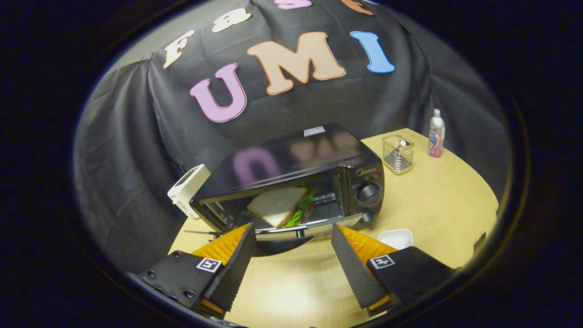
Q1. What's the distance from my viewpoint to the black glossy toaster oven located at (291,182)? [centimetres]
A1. About 19.3 centimetres.

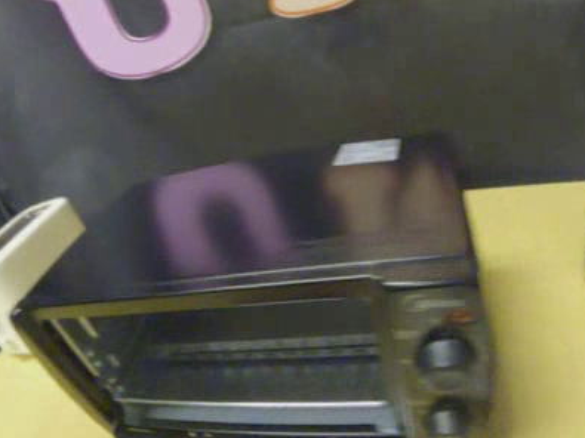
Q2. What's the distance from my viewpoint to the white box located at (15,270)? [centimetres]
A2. About 56.1 centimetres.

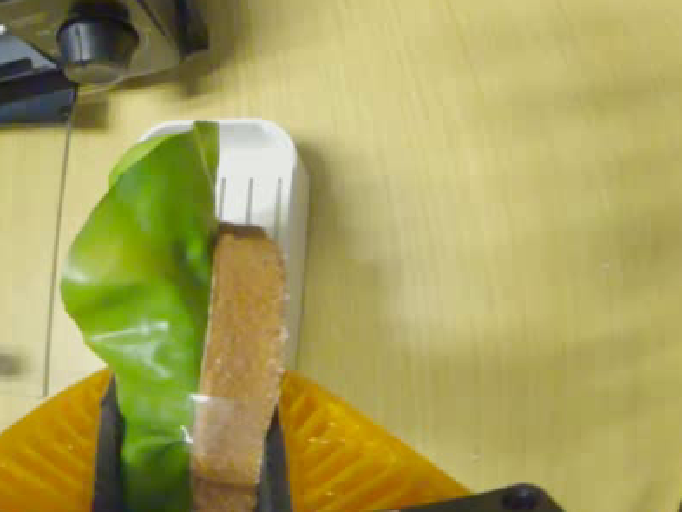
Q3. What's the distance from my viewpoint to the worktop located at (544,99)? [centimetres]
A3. About 25.2 centimetres.

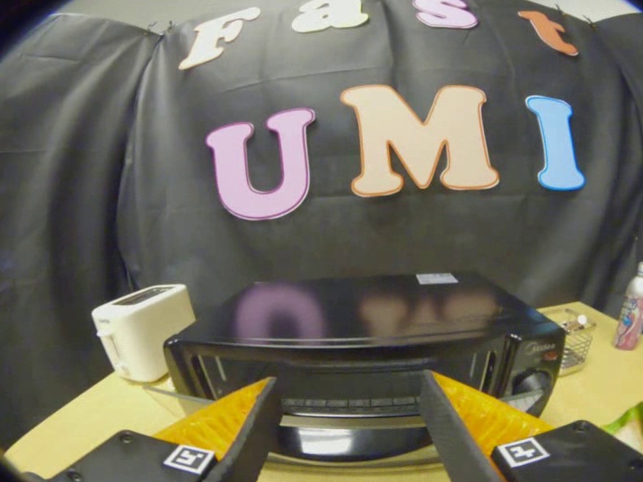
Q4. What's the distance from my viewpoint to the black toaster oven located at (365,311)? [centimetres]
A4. About 24.3 centimetres.

